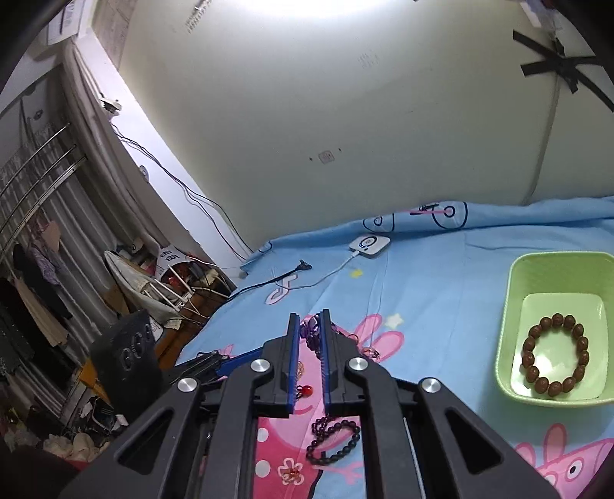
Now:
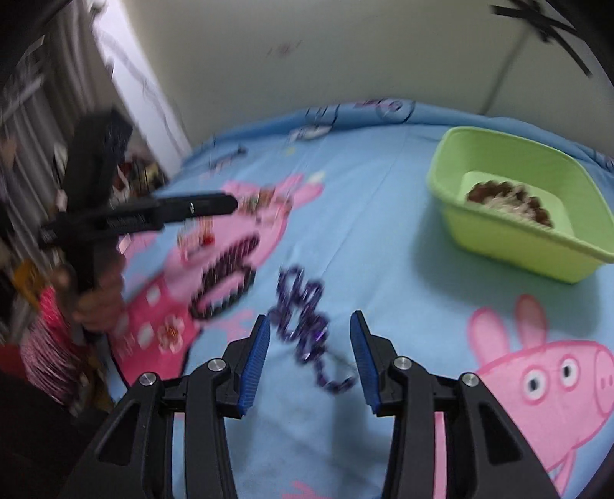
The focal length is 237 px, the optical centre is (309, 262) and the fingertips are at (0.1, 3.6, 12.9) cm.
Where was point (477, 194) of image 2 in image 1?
[531, 341]
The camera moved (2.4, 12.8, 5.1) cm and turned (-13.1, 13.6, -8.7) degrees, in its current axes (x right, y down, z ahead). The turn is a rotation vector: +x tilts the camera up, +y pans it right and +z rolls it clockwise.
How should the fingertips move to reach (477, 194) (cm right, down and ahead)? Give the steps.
In image 1: (531, 341)
Lens distortion: too large to triangulate
Estimated depth ≈ 16.3 cm
Right of the camera ≈ 14.7 cm
Down from the camera ≈ -5.9 cm
Offset = (right, down, depth) - fingertips = (14.7, -5.9, 16.3) - (0.1, 3.6, 12.9) = (14.6, -9.5, 3.4) cm
Between the fingers? no
